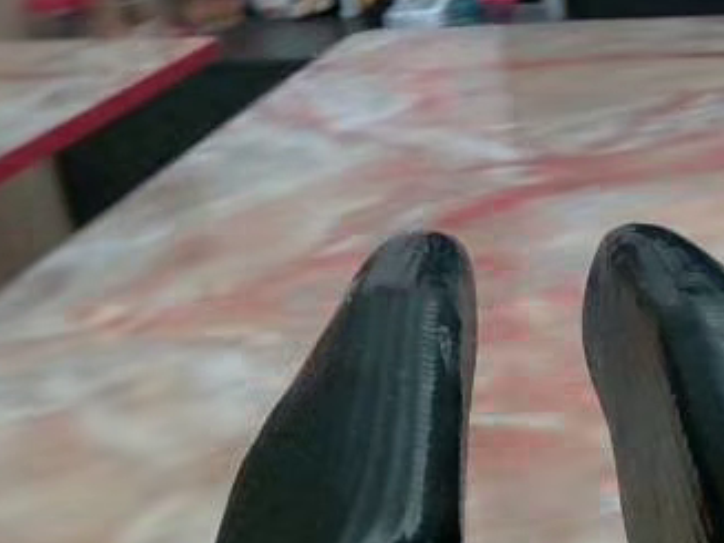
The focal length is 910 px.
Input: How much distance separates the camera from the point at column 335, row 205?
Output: 533 millimeters
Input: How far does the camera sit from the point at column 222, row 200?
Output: 566 millimeters
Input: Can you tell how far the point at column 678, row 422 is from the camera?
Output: 66 millimeters
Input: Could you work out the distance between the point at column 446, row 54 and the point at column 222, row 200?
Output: 364 millimeters
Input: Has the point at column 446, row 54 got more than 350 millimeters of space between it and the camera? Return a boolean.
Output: true
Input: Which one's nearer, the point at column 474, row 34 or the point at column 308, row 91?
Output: the point at column 308, row 91
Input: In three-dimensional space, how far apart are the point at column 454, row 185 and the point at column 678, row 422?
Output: 475 millimeters
